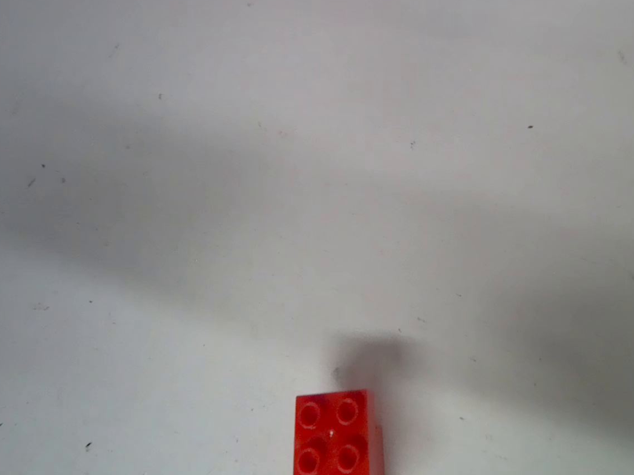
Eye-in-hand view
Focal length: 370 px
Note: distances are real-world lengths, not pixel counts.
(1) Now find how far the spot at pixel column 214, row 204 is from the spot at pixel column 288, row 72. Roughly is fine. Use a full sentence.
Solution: The estimated distance from the spot at pixel column 214, row 204 to the spot at pixel column 288, row 72 is 0.11 meters.
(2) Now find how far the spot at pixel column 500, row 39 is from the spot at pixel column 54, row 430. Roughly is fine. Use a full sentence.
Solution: The estimated distance from the spot at pixel column 500, row 39 to the spot at pixel column 54, row 430 is 0.36 meters.
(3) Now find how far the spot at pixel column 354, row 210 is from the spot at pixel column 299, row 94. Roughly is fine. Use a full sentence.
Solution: The estimated distance from the spot at pixel column 354, row 210 to the spot at pixel column 299, row 94 is 0.10 meters.
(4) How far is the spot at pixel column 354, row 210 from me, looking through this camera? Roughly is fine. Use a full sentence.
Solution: The camera sees the spot at pixel column 354, row 210 at a depth of 0.23 meters.
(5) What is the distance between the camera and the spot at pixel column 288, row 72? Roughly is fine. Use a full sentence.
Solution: From the lens, the spot at pixel column 288, row 72 is about 0.29 meters away.
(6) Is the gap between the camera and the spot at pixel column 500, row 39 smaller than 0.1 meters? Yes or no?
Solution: No
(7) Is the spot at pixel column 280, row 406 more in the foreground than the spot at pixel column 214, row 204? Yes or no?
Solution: Yes
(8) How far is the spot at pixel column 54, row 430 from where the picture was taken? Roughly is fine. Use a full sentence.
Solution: The spot at pixel column 54, row 430 is at a depth of 0.25 meters.
